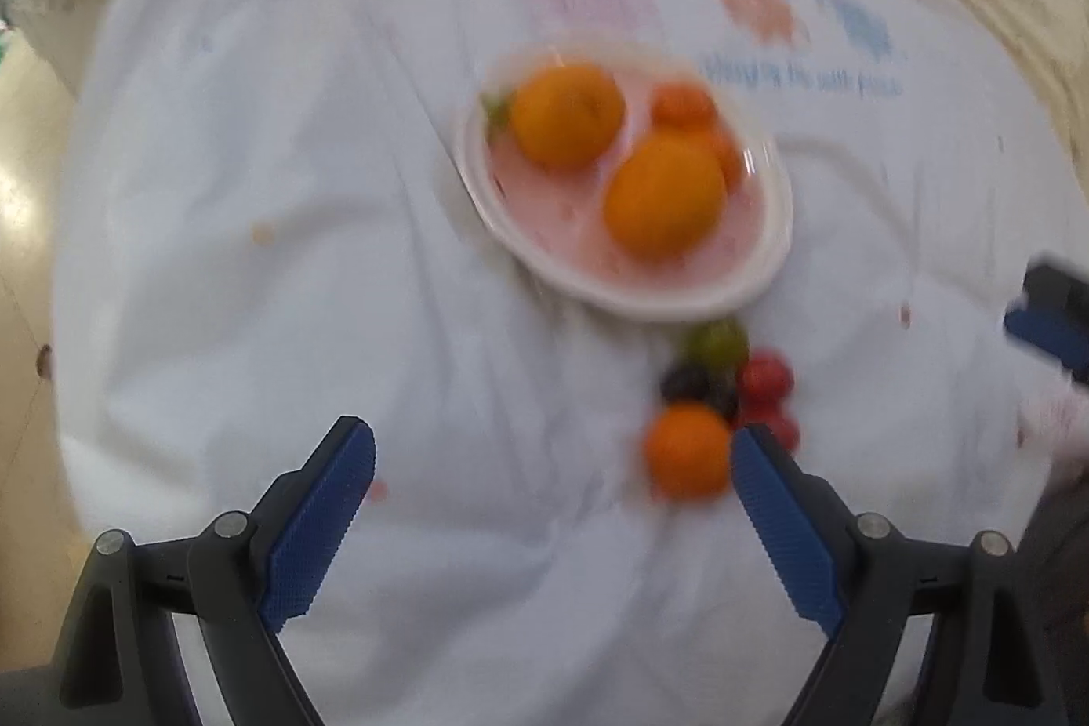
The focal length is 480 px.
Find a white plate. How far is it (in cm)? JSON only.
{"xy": [715, 298], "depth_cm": 22.4}
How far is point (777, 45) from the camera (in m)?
0.350
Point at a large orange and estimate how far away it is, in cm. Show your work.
Pixel: (667, 195)
Edges: (614, 174), (716, 225)
Apparent size = √((716 - 614)² + (225 - 174)²) = 114 px
Real size ≈ 5.5 cm
Depth = focal length × real size / apparent size = 480 × 5.5 / 114 = 23.2 cm
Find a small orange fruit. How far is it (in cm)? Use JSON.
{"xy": [568, 114], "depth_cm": 22.7}
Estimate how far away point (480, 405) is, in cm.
19.6
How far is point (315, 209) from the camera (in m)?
0.207
